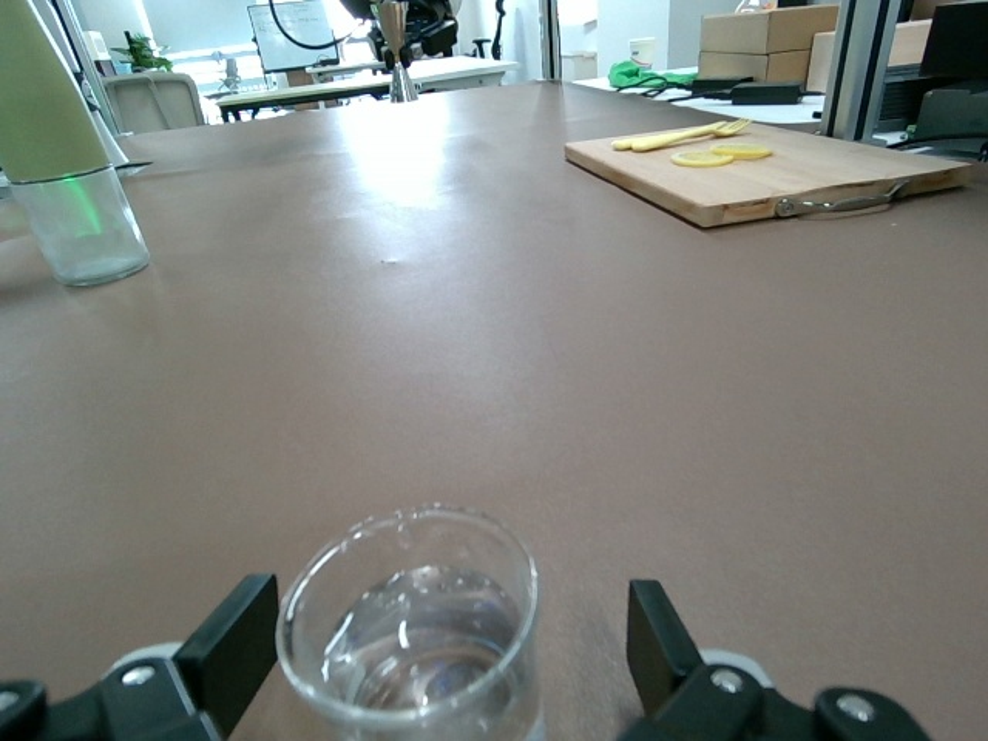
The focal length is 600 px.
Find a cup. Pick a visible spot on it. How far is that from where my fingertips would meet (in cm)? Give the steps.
Where the fingertips would meet: at (458, 590), depth ≈ 16.4 cm
Cup: at (406, 633), depth ≈ 16.2 cm
Forward = object depth - fingertip depth = 16.2 - 16.4 = -0.2 cm
Right of the fingertips ≈ -1.4 cm
Down from the fingertips ≈ 1.1 cm
Total distance = √(forward² + right² + down²) = √((-0.2)² + (-1.4)² + 1.1²) = 1.8 cm
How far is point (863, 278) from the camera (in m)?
0.351
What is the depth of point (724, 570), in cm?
17.9
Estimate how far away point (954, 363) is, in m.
0.264
